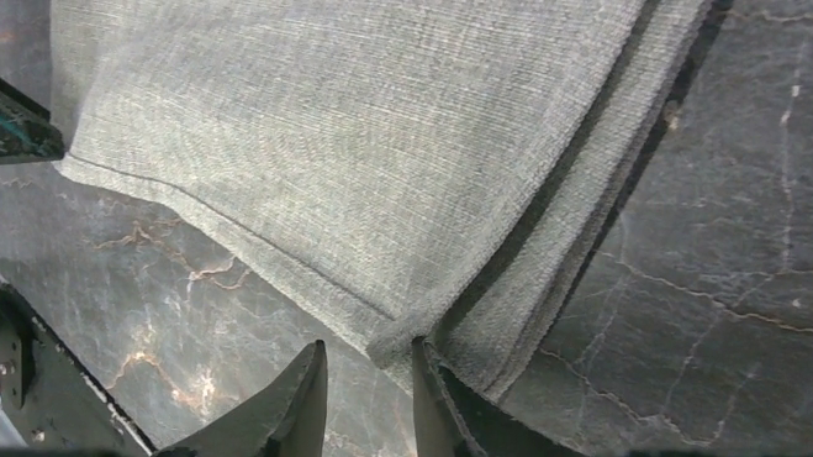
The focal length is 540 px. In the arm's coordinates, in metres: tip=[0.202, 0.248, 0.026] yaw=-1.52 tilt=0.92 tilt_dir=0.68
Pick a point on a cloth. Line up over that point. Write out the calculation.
Cloth: at (386, 137)
Going straight down, the gripper lands at: (398, 341)
Gap right in the picture ≈ -0.004 m
Gap up in the picture ≈ 0.059 m
Picture right, in the arm's axes = (cos(yaw), sin(yaw)) = (cos(-1.52), sin(-1.52)) = (0.051, -0.999)
Picture up, in the arm's axes = (-sin(yaw), cos(yaw)) = (0.999, 0.051)
Move = gap right × picture right + gap up × picture up = -0.004 × (0.051, -0.999) + 0.059 × (0.999, 0.051) = (0.059, 0.007) m
New position = tip + move = (0.202, 0.248) + (0.059, 0.007) = (0.261, 0.255) m
Length of the move = √(0.059² + 0.007²) = 0.059 m
Lined up to begin with (within 0.02 m)? 0.059 ≥ 0.02, so no
